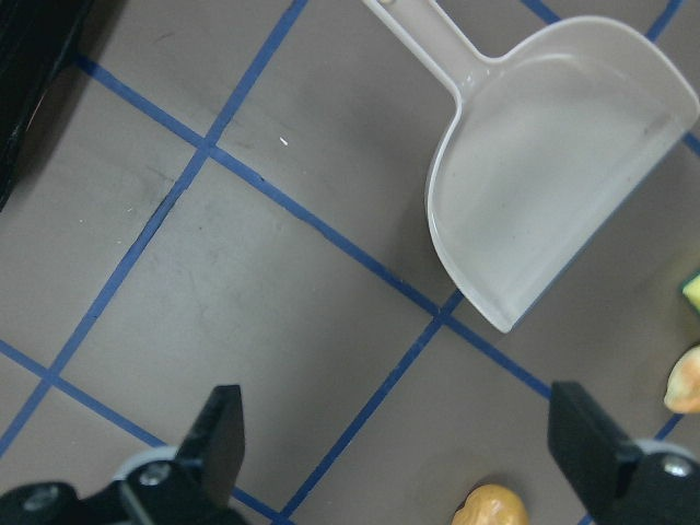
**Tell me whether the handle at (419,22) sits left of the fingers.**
no

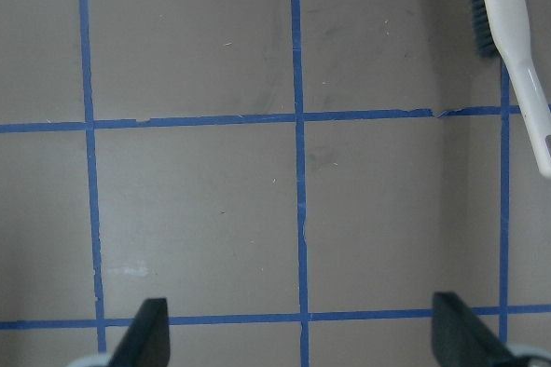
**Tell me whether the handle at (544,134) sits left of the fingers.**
no

